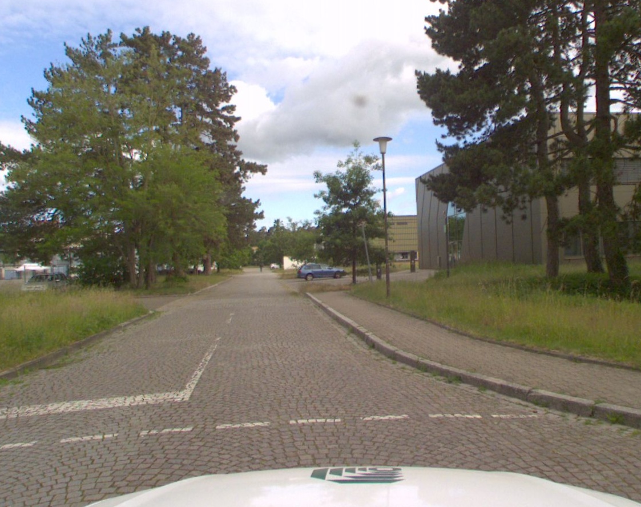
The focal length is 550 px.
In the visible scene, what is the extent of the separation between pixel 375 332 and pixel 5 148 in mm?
36760

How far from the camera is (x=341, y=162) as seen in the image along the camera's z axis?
31050mm

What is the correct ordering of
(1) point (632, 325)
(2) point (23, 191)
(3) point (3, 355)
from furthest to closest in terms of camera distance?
(2) point (23, 191), (3) point (3, 355), (1) point (632, 325)

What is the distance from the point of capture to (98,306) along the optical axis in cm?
1648

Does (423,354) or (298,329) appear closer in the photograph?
(423,354)

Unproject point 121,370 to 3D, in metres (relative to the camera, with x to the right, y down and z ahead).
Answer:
(-3.12, 1.81, 8.87)

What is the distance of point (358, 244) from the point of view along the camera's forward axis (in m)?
28.0

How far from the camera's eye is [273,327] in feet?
44.9

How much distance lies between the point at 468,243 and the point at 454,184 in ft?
87.3

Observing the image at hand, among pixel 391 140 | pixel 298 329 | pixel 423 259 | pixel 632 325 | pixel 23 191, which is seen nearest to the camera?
pixel 632 325

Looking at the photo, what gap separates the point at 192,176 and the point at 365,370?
25.4 meters

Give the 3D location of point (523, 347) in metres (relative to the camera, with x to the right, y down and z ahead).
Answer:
(3.22, 1.47, 8.57)

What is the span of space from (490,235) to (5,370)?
37.0 meters

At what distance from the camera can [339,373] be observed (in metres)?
7.88

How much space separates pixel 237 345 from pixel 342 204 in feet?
69.5

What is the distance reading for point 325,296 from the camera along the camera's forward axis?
24867 millimetres

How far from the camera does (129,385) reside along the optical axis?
24.8 ft

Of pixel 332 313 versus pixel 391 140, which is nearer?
pixel 332 313

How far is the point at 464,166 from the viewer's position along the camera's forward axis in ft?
64.0

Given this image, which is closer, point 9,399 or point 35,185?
point 9,399

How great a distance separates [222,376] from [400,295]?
1081cm

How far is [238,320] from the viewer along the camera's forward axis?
52.3 ft

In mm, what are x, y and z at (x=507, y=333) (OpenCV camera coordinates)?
(3266, 1382, 9475)
